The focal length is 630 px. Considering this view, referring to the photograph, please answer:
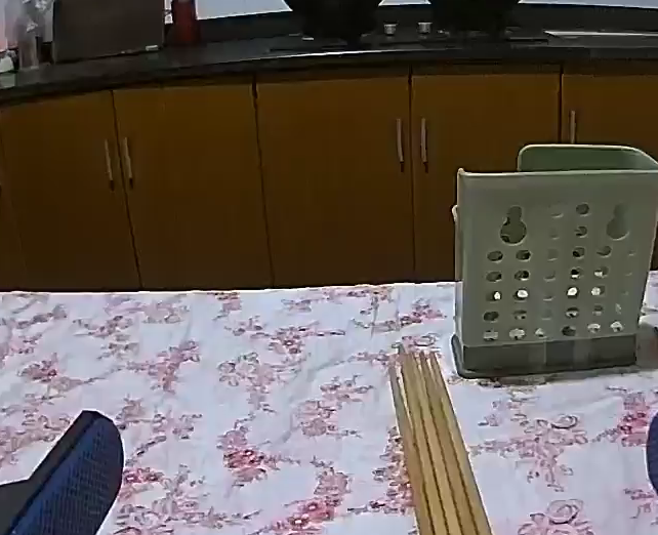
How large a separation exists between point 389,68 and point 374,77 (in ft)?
0.143

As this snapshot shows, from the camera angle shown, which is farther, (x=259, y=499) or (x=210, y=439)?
(x=210, y=439)

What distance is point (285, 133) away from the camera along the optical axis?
1.545 meters

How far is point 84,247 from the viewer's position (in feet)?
5.586

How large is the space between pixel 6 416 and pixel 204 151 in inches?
49.15

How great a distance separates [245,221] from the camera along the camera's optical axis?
164.3cm

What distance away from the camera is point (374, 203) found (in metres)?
1.601

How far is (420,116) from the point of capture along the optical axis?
4.938ft

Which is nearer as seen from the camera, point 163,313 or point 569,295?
point 569,295

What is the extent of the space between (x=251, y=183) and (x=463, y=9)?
0.747 metres

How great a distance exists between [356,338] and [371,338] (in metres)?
0.012

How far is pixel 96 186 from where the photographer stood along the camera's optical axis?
5.336 ft

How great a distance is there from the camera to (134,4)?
1.924 metres

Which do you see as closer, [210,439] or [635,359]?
[210,439]

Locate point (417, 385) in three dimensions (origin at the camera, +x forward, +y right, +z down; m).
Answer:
(0.409, 0.058, 0.078)

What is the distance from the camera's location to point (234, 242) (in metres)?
1.669

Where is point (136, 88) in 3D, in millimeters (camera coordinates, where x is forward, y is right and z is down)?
(1520, -497, -448)

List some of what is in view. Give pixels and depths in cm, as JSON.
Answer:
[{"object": "green holder", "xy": [558, 263], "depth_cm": 38.1}, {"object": "desk", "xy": [204, 489], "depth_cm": 33.3}]
